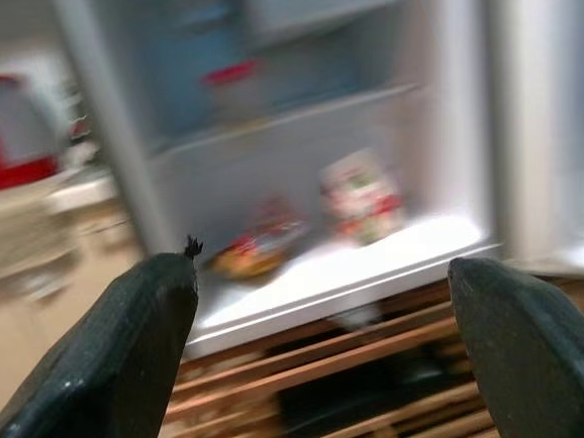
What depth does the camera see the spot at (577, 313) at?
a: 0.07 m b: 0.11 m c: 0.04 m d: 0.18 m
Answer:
a
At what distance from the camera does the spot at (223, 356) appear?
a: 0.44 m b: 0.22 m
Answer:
a
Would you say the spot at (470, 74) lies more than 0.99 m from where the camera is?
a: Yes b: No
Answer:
b
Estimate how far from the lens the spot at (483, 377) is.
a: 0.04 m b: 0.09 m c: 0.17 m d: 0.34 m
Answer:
b
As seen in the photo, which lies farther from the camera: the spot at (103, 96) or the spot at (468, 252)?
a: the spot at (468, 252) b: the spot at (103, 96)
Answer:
a
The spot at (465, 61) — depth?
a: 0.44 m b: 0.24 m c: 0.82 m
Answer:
a
